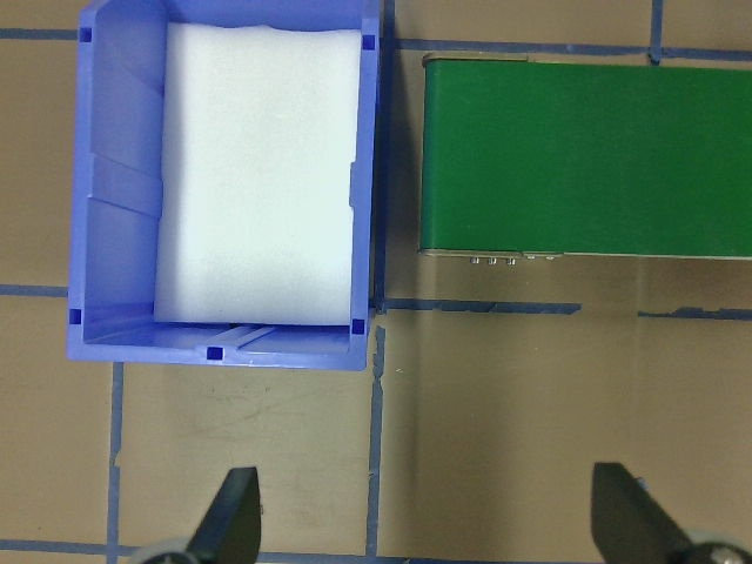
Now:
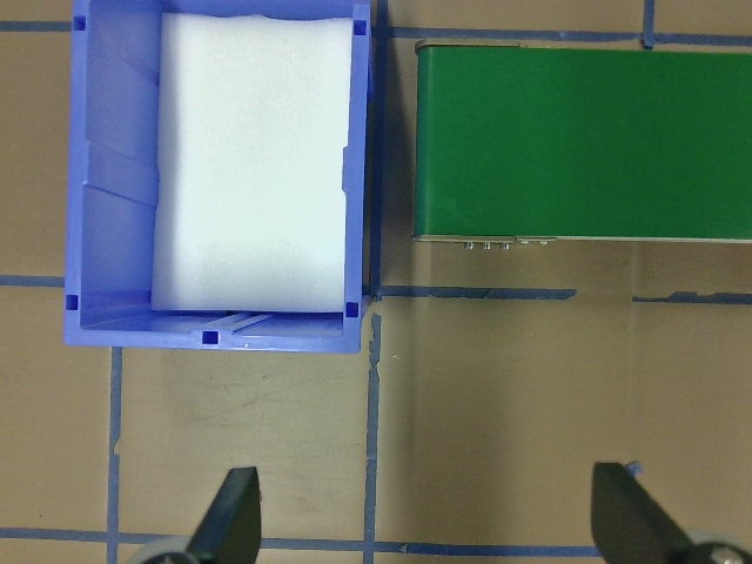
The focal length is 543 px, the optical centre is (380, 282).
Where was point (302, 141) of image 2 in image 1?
[307, 153]
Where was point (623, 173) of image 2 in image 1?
[630, 189]
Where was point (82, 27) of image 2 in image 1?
[88, 39]
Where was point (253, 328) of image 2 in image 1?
[257, 343]
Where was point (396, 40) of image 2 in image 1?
[403, 52]
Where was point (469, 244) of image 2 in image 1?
[475, 259]
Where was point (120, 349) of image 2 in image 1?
[122, 364]
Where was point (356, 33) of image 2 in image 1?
[365, 48]
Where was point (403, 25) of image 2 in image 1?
[410, 36]
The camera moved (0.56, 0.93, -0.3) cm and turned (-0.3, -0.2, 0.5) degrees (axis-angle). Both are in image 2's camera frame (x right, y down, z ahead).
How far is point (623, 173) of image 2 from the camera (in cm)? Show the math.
Same point in image 1: (630, 189)
Lens distortion: small
With the camera's turn undone = (630, 189) rotated by (0.3, 0.2, -0.5) degrees = (632, 184)
Parallax in y = 184 − 173 = 11 px
Pixels from centre = 184 − 282 = -98 px
Depth = (focal length × move down − pixels from centre × move ahead) ÷ parallax = (543 × 0.93 − (-98) × (-0.3)) ÷ 11 = (504.99 − 29.4) ÷ 11 = 475.59 ÷ 11 = 43.2 cm
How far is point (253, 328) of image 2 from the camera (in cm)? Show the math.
Same point in image 1: (257, 343)
Lens distortion: small
With the camera's turn undone = (257, 343) rotated by (0.3, 0.2, -0.5) degrees = (260, 341)
Parallax in y = 341 − 328 = 13 px
Pixels from centre = 341 − 282 = 59 px
Depth = (focal length × move down − pixels from centre × move ahead) ÷ parallax = (543 × 0.93 − 59 × (-0.3)) ÷ 13 = (504.99 − (-17.7)) ÷ 13 = 522.69 ÷ 13 = 40.2 cm
